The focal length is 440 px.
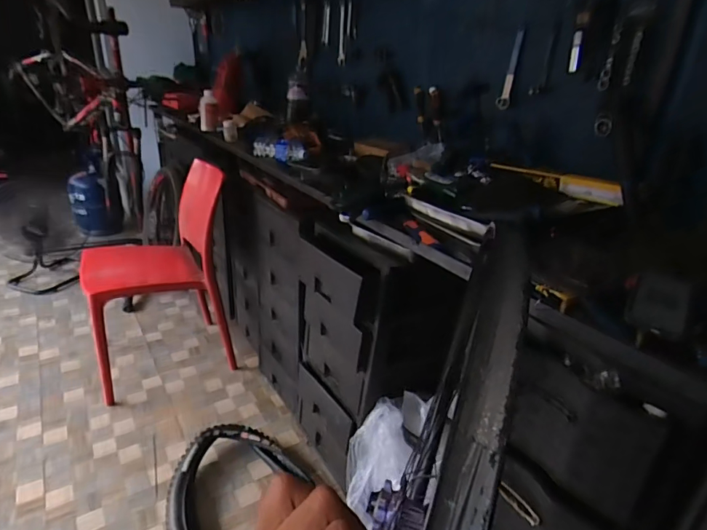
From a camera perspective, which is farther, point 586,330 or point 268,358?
point 268,358

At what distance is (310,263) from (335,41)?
945 mm

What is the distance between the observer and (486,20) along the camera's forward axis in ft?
3.695

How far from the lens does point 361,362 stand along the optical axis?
1.138 m

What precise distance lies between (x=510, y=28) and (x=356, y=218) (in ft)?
1.995

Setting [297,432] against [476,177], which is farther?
[297,432]

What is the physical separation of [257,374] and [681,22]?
65.89 inches

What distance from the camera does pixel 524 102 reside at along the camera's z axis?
1.062 metres

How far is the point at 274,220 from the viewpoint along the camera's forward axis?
4.673ft

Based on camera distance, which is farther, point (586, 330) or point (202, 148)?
point (202, 148)

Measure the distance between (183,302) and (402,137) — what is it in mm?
1484

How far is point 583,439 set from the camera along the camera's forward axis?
0.627 m

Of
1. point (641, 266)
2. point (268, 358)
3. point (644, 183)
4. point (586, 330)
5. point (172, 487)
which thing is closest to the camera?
point (586, 330)

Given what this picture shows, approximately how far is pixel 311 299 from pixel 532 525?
0.790m

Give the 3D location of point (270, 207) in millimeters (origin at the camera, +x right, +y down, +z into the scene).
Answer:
(-268, -183, 1428)

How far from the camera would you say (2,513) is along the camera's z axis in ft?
4.077

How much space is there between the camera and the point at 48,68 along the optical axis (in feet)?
7.511

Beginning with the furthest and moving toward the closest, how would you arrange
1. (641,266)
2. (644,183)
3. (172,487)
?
1. (172,487)
2. (644,183)
3. (641,266)

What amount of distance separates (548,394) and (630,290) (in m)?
0.200

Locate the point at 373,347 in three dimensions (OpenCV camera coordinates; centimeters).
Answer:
(5.1, 21.0, 113.0)

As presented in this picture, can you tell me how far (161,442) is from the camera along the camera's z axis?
1.487 meters

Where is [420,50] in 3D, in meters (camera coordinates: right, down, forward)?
(0.197, -0.633, 1.313)

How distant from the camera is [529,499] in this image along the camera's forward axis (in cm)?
71.5
